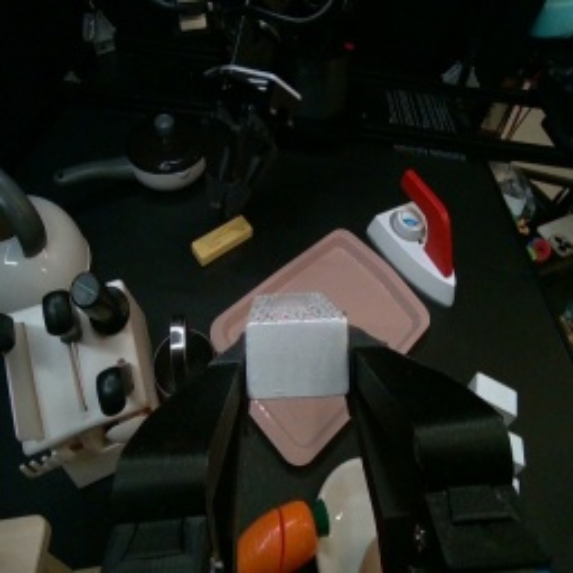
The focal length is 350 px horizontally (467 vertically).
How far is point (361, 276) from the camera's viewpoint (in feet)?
1.461

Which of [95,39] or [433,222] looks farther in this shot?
[95,39]

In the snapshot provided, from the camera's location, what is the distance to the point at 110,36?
0.770 meters

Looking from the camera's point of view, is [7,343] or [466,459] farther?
[7,343]

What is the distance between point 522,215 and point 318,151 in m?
0.481

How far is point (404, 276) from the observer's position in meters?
0.449

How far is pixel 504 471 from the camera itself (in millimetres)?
72

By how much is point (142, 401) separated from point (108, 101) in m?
0.540

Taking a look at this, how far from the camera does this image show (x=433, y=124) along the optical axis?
2.121 ft

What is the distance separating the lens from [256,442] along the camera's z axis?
33.4 centimetres

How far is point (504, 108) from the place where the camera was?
706 mm

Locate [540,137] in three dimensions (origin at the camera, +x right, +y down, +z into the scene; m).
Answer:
(0.497, -0.223, 0.682)

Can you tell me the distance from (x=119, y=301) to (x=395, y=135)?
1.686 ft

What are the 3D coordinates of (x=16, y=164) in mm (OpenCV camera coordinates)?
(-408, -141, 523)

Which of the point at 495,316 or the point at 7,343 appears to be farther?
the point at 495,316

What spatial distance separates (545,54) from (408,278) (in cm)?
51.5

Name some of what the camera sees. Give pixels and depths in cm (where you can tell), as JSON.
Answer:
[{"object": "pink plate", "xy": [379, 314], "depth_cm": 41.8}, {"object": "toy stove", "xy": [68, 336]}, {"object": "pan", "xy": [162, 162], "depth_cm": 49.0}, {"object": "carrot", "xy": [292, 538], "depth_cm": 26.5}, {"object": "white block", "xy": [298, 354]}]

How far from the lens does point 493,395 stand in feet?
1.081
